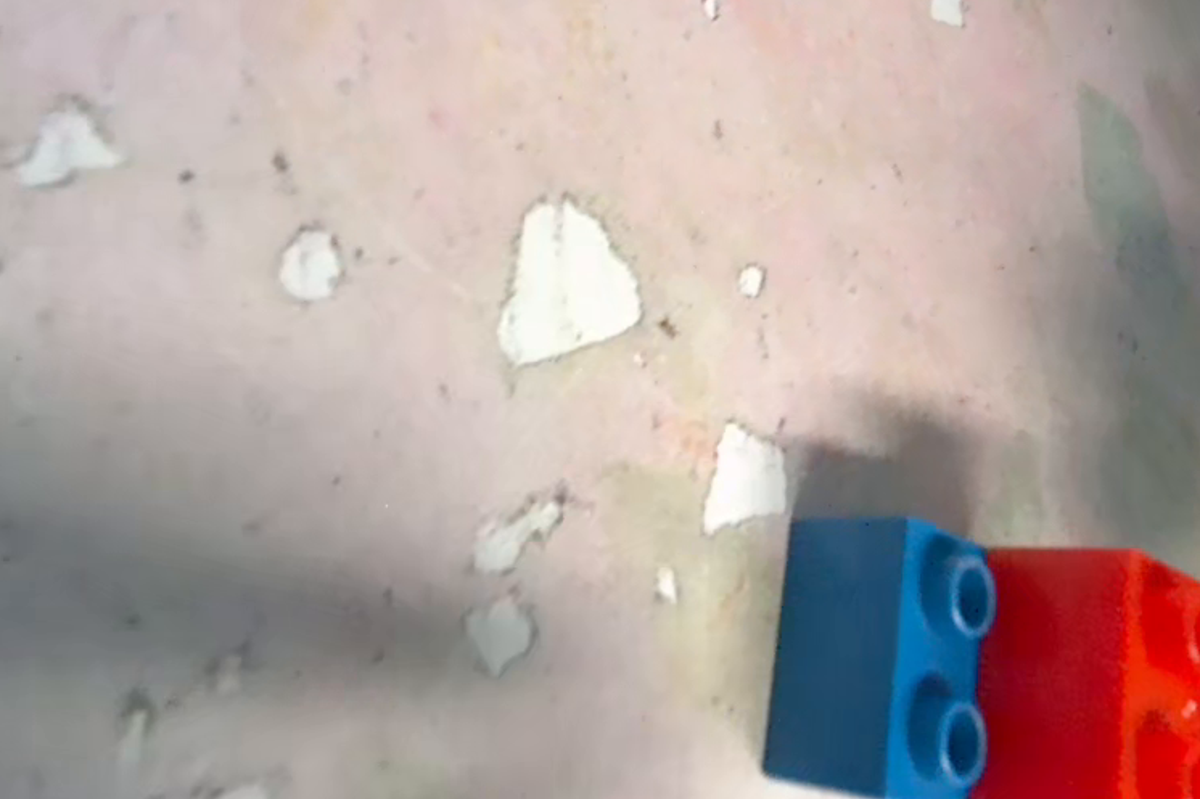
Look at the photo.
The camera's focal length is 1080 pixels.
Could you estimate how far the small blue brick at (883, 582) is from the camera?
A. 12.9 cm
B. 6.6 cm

A

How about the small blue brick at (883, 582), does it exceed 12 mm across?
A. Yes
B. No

A

